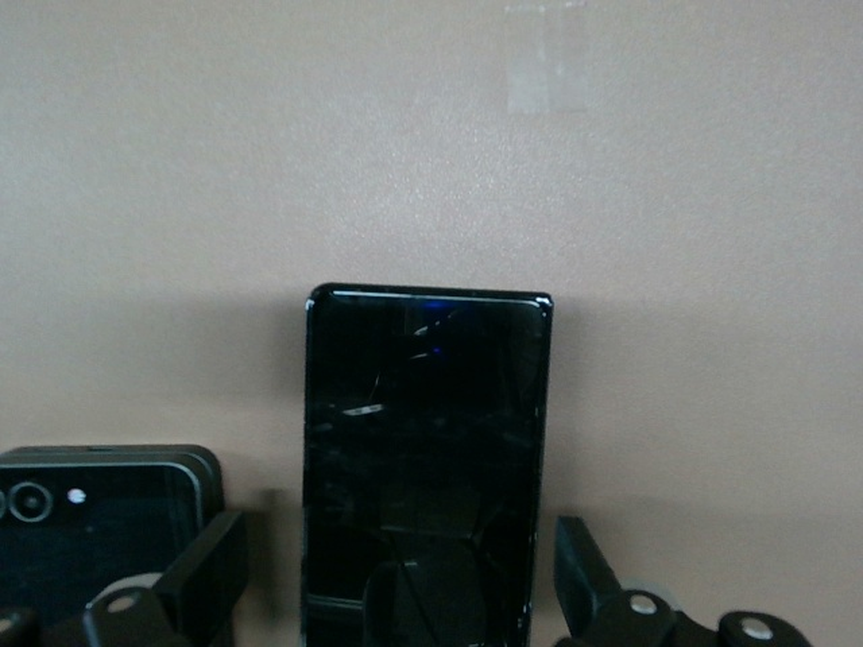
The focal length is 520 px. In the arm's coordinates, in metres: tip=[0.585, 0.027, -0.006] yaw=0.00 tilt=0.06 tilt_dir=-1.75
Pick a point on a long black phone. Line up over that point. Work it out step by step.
Long black phone: pixel (425, 445)
Spot straight below the gripper: (403, 526)
Offset right in the image ≈ 0.008 m
Offset up in the image ≈ 0.031 m
Image right, in the arm's axes = (cos(yaw), sin(yaw)) = (cos(0.00), sin(0.00)) = (1.000, 0.000)
Image up, in the arm's axes = (-sin(yaw), cos(yaw)) = (0.000, 1.000)
Move = offset right * image right + offset up * image up = 0.008 * (1.000, 0.000) + 0.031 * (0.000, 1.000) = (0.008, 0.031) m
Goal = tip + move = (0.585, 0.027) + (0.008, 0.031) = (0.593, 0.058) m
Length of the move = sqrt(0.008^2 + 0.031^2) = 0.032 m
Lined up to begin with (within 0.02 m)? 0.032 >= 0.02, so no
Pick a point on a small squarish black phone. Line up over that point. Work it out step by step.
Small squarish black phone: pixel (95, 519)
Spot straight below the gripper: (403, 526)
Offset right in the image ≈ -0.092 m
Offset up in the image ≈ 0.008 m
Image right, in the arm's axes = (cos(yaw), sin(yaw)) = (cos(0.00), sin(0.00)) = (1.000, 0.000)
Image up, in the arm's axes = (-sin(yaw), cos(yaw)) = (0.000, 1.000)
Move = offset right * image right + offset up * image up = -0.092 * (1.000, 0.000) + 0.008 * (0.000, 1.000) = (-0.092, 0.008) m
Goal = tip + move = (0.585, 0.027) + (-0.092, 0.008) = (0.493, 0.035) m
Length of the move = sqrt((-0.092)^2 + 0.008^2) = 0.092 m
Lined up to begin with (within 0.02 m)? 0.092 >= 0.02, so no
